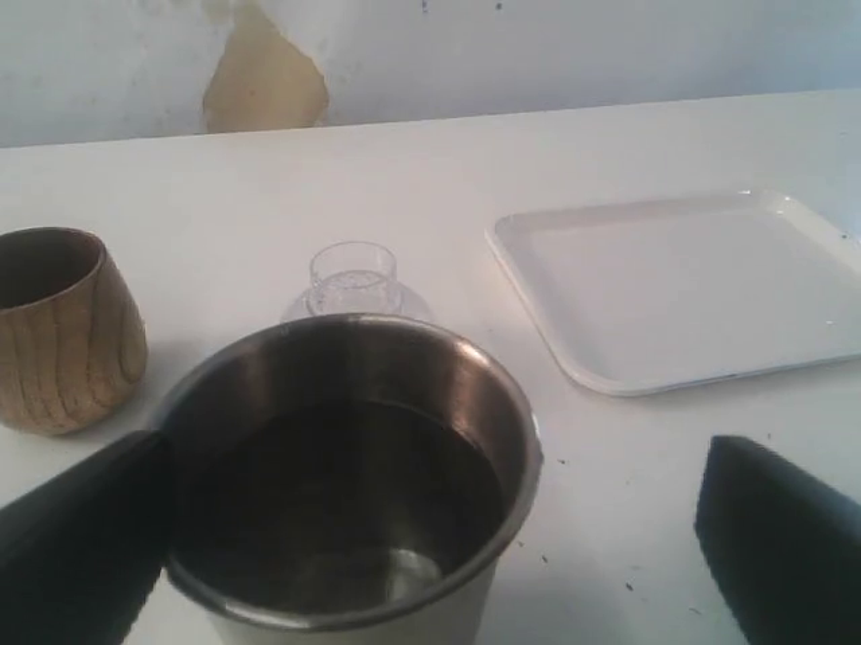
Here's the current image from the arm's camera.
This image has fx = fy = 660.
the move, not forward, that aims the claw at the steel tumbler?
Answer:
2.4 cm to the left and 4.9 cm down.
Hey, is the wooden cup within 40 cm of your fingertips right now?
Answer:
Yes.
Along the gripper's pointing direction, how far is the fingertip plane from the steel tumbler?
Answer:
About 6.1 cm.
